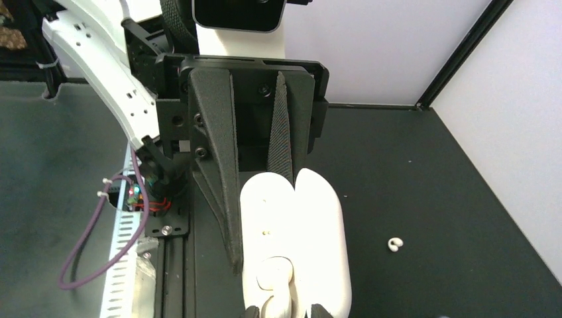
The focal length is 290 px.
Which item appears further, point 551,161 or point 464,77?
point 464,77

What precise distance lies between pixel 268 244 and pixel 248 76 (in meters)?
0.088

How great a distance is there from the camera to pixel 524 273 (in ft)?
1.892

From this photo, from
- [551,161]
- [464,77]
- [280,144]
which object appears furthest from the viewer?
[464,77]

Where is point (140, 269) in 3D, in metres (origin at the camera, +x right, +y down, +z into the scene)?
(-0.212, 0.170, 0.439)

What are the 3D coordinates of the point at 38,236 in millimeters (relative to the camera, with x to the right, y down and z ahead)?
(-372, 119, 440)

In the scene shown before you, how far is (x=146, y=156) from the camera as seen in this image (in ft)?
1.380

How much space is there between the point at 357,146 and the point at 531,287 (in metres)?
0.441

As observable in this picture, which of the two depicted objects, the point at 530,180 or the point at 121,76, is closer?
the point at 121,76

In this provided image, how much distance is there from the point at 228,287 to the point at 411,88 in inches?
31.00

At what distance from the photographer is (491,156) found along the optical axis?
73.3 centimetres

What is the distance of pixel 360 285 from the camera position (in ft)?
1.624

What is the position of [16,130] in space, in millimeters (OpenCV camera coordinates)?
(-503, -56, 545)

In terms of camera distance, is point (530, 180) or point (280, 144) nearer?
point (280, 144)

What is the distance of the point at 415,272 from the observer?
53.1 cm

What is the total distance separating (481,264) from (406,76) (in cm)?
53.9

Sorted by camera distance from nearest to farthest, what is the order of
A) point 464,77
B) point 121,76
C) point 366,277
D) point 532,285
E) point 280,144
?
1. point 280,144
2. point 121,76
3. point 366,277
4. point 532,285
5. point 464,77

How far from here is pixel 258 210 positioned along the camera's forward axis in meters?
0.124

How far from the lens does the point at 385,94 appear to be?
891 mm

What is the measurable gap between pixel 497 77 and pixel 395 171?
0.360 metres

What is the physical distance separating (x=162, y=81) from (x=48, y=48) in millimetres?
612

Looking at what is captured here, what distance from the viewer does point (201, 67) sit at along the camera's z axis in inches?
5.65

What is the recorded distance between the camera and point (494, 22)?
2.341 ft
